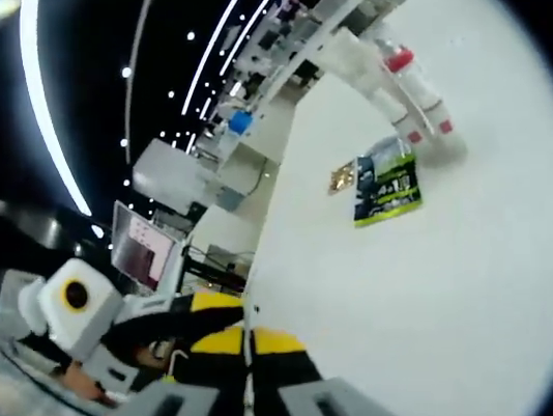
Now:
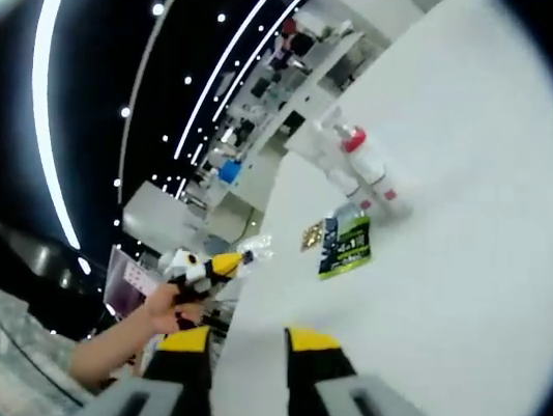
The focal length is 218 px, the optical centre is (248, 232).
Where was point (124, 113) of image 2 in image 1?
[125, 73]
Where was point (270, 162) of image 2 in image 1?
[283, 111]
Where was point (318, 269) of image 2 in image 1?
[353, 214]
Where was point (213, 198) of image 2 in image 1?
[224, 150]
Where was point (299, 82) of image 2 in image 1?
[310, 32]
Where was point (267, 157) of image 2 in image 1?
[279, 106]
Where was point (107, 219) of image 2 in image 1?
[116, 180]
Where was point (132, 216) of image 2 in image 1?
[142, 174]
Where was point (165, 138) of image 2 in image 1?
[171, 94]
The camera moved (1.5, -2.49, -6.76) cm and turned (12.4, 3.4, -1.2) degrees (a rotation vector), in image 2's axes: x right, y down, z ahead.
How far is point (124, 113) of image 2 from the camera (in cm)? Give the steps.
In image 1: (125, 73)
Lens distortion: too large to triangulate
Estimated depth ≈ 222.7 cm
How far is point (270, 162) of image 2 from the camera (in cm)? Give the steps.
In image 1: (283, 111)
Lens distortion: too large to triangulate
Estimated depth ≈ 269.4 cm
